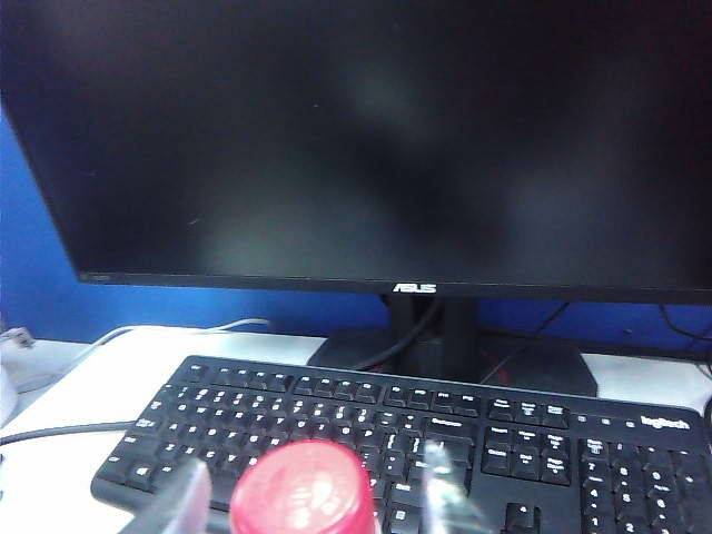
**Work out how far point (162, 308) is from the camera's viewpoint.
A: 92.6 cm
B: 43.3 cm
C: 63.3 cm
D: 29.6 cm**
C: 63.3 cm

**Distance of point (73, 397) from camera < 100 cm?
A: Yes
B: No**
A: Yes

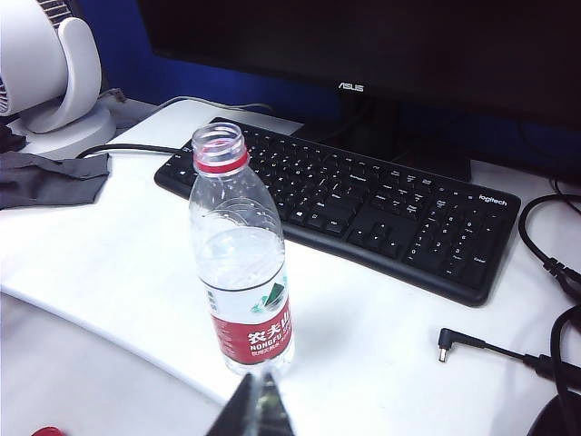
**Work out how far point (217, 271) is from the camera's viewpoint.
A: 50.1 cm
B: 26.5 cm**
B: 26.5 cm

**Distance of point (290, 105) from camera < 40 cm?
A: No
B: Yes**
A: No

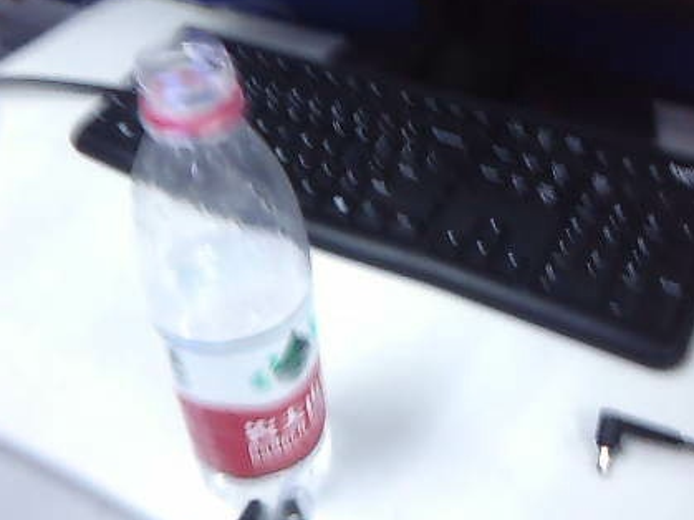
**Work out how far point (187, 126) is from the camera's viewpoint.
A: 106.5 cm
B: 37.5 cm
C: 63.2 cm
D: 22.2 cm**
D: 22.2 cm

**Distance of point (373, 45) from camera < 100 cm?
A: No
B: Yes**
B: Yes

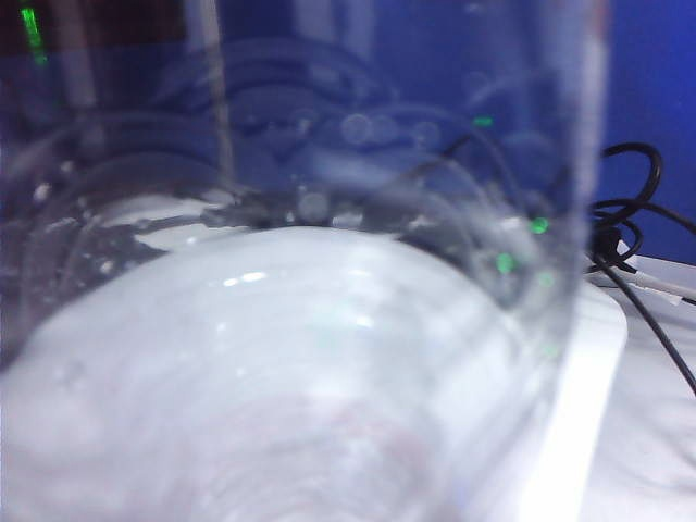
**Work out how far point (611, 414) is from the camera's viewpoint.
A: 24.5 cm
B: 56.2 cm
C: 16.2 cm
D: 37.1 cm**
A: 24.5 cm

**Distance of point (607, 352) from camera < 10 cm?
A: Yes
B: No**
B: No

